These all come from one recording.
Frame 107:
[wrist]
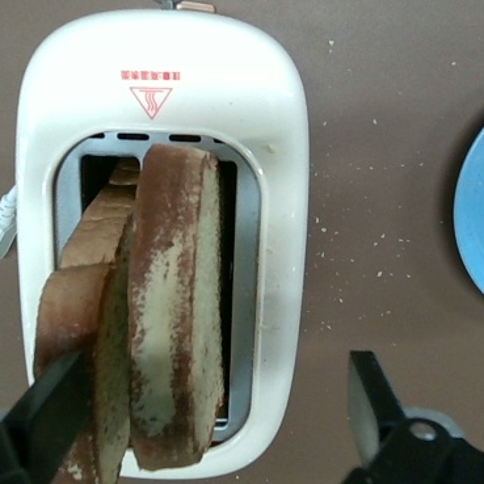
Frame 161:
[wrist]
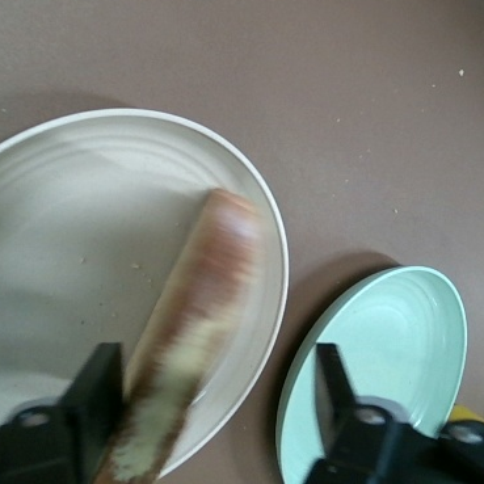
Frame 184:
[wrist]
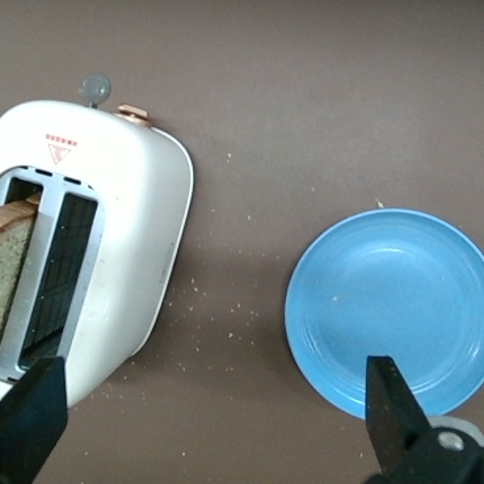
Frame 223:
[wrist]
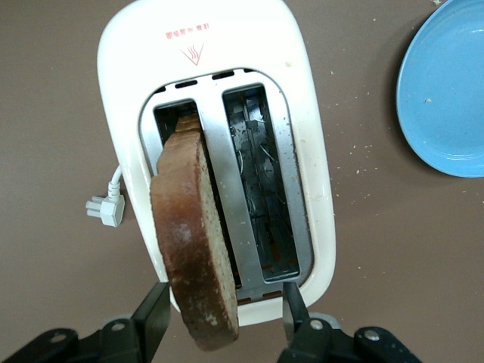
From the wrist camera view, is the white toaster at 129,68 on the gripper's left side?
Yes.
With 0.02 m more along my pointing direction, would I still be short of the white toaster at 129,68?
No.
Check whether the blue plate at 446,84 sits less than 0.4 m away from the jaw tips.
Yes.
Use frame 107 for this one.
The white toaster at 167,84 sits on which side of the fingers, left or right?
Left.
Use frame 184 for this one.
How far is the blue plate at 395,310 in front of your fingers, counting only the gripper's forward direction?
0.313 m.
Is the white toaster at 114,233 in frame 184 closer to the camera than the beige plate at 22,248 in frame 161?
No.
